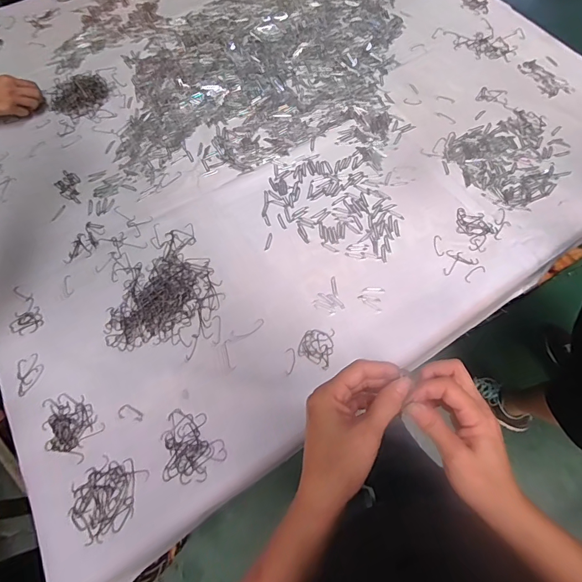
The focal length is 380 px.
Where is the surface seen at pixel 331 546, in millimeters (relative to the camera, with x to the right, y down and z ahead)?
(41, 243, 402)

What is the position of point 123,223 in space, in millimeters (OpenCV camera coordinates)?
(-286, -122, 659)

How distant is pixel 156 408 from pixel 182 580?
84.9 centimetres

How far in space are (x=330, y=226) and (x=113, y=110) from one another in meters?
0.521

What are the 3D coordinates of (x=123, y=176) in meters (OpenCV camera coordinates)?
(-0.307, -0.217, 0.693)

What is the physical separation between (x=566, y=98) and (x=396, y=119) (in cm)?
34.8

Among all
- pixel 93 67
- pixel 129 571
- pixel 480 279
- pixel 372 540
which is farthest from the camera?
pixel 93 67

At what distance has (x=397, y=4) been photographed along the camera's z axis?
0.809 meters

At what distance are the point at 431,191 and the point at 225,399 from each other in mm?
473

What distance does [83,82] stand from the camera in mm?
740

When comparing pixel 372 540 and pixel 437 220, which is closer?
pixel 372 540

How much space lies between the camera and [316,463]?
30.4 cm

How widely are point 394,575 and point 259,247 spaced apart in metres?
0.438

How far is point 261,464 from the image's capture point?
1.699ft

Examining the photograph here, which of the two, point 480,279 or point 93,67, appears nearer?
point 480,279

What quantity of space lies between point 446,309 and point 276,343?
0.258m

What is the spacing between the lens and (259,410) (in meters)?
0.538

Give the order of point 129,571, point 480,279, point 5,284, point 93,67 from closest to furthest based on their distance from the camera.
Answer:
point 129,571 < point 480,279 < point 5,284 < point 93,67

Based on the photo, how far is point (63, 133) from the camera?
0.743 meters

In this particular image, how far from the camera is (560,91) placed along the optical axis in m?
0.684

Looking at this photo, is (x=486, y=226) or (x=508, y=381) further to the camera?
(x=508, y=381)

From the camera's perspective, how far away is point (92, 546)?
1.651 ft

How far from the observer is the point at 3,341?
1.968 ft
